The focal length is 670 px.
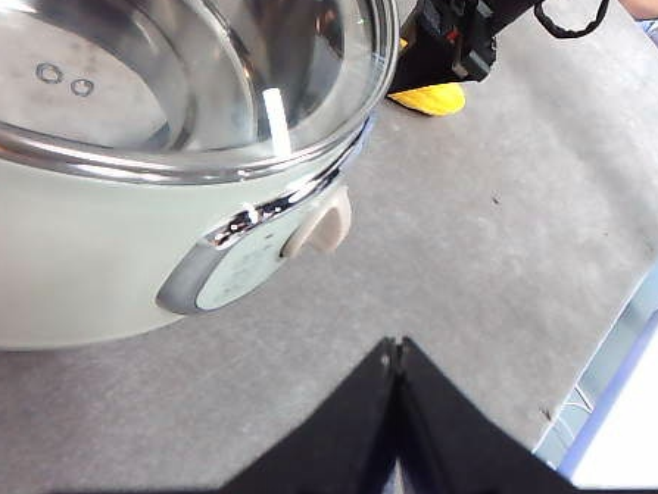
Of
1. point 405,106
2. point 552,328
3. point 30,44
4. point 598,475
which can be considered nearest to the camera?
point 30,44

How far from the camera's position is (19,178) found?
180 millimetres

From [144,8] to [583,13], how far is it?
59.7 cm

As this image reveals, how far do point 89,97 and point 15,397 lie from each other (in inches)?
5.77

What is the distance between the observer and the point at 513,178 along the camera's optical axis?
0.52 metres

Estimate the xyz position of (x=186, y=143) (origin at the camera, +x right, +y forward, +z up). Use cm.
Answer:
(-7.1, 34.1, 5.2)

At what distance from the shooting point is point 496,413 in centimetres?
39.3

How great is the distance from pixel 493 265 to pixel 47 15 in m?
0.30

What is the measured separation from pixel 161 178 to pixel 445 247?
0.927 feet

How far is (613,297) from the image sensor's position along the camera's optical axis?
0.51 meters

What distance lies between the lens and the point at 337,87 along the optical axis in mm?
256

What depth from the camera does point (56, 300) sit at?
9.07 inches

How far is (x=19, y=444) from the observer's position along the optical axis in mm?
269

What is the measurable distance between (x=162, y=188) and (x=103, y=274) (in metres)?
0.05

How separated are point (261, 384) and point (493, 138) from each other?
309 mm

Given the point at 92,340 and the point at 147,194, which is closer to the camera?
the point at 147,194

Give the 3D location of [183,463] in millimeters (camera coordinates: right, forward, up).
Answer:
(-61, 294, -91)

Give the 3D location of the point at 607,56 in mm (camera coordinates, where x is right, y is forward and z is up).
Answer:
(321, 743, 221)

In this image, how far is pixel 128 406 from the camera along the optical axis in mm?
295

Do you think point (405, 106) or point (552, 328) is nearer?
point (552, 328)

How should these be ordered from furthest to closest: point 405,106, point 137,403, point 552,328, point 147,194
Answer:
point 405,106 → point 552,328 → point 137,403 → point 147,194

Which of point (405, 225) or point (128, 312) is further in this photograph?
point (405, 225)

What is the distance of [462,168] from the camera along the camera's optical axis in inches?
19.51
